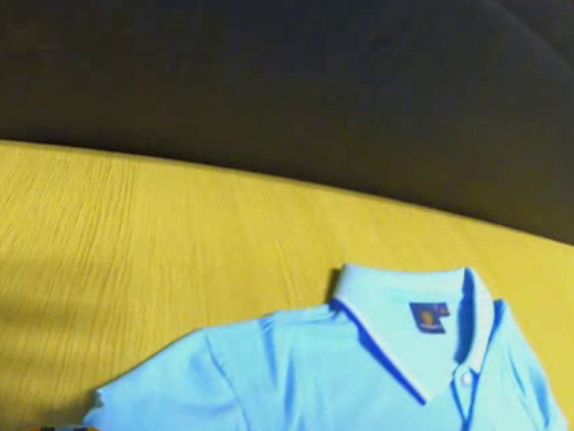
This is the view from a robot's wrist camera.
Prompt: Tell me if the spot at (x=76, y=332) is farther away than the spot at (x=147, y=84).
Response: no

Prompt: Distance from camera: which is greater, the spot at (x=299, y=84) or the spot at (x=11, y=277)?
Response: spot at (x=299, y=84)

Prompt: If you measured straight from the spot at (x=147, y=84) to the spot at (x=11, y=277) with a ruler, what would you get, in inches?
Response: 7.2

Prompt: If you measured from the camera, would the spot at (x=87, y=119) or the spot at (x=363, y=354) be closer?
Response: spot at (x=363, y=354)

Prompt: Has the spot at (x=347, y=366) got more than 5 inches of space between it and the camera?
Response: yes

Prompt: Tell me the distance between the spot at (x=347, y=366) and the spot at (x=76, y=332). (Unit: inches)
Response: 6.5

